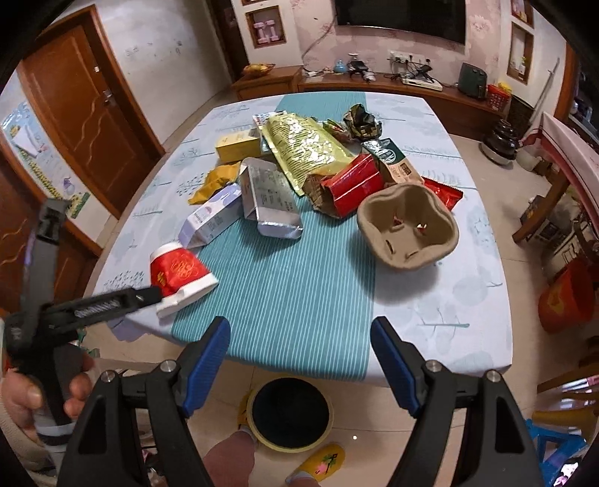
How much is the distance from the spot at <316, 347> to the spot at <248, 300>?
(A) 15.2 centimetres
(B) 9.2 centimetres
(B) 9.2 centimetres
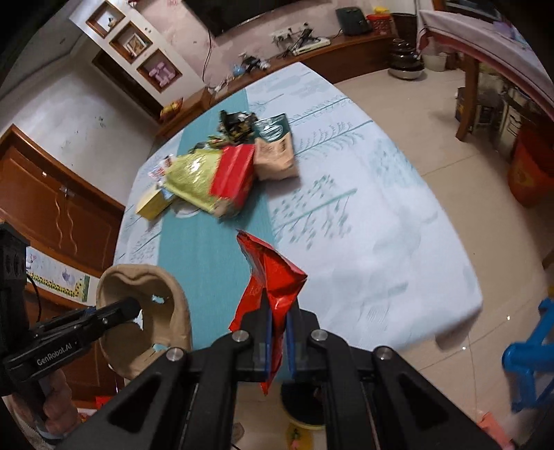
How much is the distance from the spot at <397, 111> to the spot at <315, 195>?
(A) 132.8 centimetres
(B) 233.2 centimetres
(A) 132.8 centimetres
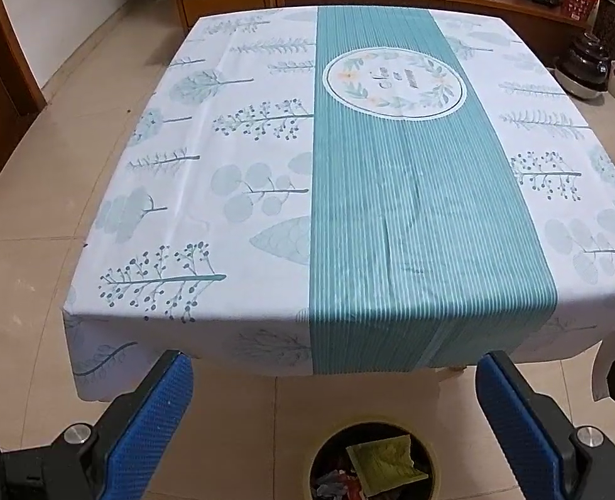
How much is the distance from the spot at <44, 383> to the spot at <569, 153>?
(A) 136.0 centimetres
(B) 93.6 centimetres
(A) 136.0 centimetres
